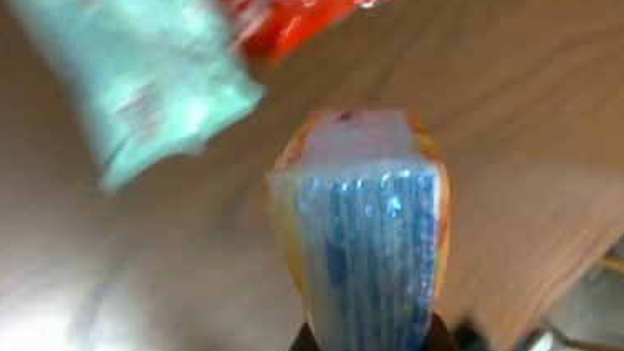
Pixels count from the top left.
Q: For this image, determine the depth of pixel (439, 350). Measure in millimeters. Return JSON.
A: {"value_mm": 70}
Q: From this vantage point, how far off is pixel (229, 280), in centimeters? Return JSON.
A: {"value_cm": 32.1}
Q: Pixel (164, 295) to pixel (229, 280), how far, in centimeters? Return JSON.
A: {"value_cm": 3.7}
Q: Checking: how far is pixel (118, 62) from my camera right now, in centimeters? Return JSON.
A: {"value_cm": 24.8}
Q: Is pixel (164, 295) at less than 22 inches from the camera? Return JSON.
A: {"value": true}
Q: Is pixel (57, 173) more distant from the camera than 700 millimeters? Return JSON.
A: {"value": false}
